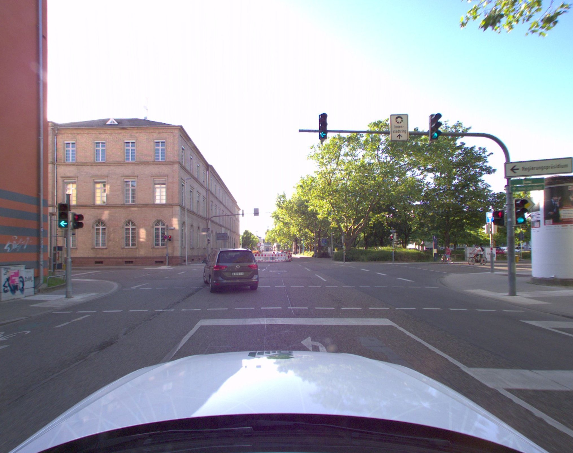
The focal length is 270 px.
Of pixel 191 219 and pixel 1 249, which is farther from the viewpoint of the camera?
pixel 191 219

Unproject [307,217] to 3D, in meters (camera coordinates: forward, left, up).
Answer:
(49.35, -3.43, 1.49)

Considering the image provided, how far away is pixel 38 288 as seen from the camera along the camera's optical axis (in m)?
9.33

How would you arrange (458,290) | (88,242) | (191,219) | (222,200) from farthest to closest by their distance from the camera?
(222,200)
(191,219)
(88,242)
(458,290)

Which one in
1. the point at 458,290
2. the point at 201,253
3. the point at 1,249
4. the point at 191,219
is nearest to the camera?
the point at 1,249

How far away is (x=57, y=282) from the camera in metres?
10.8

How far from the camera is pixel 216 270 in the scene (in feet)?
29.6

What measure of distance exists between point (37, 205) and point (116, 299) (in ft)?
15.1

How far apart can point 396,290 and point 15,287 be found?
12922 mm

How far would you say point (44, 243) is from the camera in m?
9.54

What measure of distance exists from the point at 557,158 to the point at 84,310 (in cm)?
1507

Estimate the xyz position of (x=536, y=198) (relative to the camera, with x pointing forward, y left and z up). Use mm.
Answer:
(11956, -9993, 1078)

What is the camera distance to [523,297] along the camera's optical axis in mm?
9006

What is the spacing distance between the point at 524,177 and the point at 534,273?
15.5 ft

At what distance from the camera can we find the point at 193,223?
105 ft

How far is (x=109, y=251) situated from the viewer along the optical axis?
25.7 meters

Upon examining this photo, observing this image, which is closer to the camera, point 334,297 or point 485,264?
point 334,297

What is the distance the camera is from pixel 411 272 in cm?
1794

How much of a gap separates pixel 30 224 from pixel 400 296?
12815 mm

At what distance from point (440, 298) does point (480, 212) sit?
27.0m

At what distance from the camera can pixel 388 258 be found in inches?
1221

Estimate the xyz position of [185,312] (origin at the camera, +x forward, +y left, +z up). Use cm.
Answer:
(664, 259, -214)

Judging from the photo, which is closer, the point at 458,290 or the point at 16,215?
the point at 16,215
